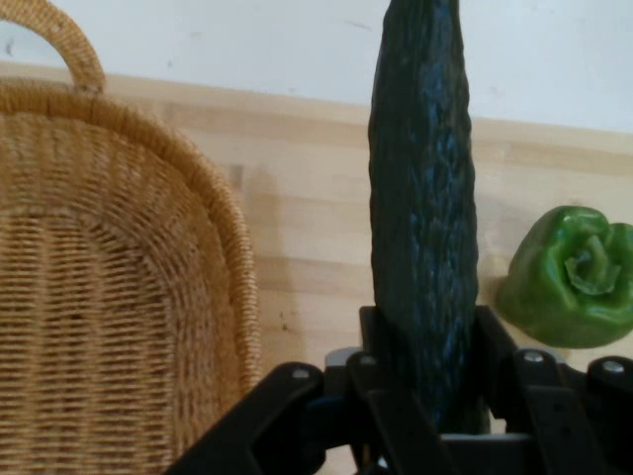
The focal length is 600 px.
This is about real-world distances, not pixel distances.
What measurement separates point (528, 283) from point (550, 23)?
32.3 centimetres

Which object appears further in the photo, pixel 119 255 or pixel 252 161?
pixel 252 161

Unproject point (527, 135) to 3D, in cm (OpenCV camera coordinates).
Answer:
(16.2, -7.9, 46.5)

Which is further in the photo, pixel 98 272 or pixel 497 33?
pixel 497 33

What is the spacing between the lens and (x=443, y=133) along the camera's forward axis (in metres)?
0.161

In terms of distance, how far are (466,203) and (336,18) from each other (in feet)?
1.304

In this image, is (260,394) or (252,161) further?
(252,161)

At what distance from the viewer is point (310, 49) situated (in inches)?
19.48

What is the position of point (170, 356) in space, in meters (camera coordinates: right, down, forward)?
(-0.083, 0.068, 0.341)

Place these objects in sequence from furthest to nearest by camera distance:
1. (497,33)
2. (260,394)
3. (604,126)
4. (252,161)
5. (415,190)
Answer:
(497,33)
(604,126)
(252,161)
(415,190)
(260,394)

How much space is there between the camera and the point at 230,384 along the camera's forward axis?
30.2cm

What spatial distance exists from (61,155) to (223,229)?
0.128 meters

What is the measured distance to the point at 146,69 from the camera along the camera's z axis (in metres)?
0.461

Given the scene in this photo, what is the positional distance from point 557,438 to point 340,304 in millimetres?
276

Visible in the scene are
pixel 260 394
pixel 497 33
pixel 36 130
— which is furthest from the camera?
pixel 497 33

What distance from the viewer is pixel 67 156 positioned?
1.220 ft

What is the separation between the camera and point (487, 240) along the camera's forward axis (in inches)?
16.20

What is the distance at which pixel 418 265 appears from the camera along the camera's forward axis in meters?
0.161

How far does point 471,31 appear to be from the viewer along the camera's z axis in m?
0.529

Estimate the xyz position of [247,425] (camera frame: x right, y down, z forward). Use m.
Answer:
(-0.013, 0.035, 0.113)

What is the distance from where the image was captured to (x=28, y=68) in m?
0.446

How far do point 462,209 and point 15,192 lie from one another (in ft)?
1.019

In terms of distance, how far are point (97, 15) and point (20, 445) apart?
13.20 inches
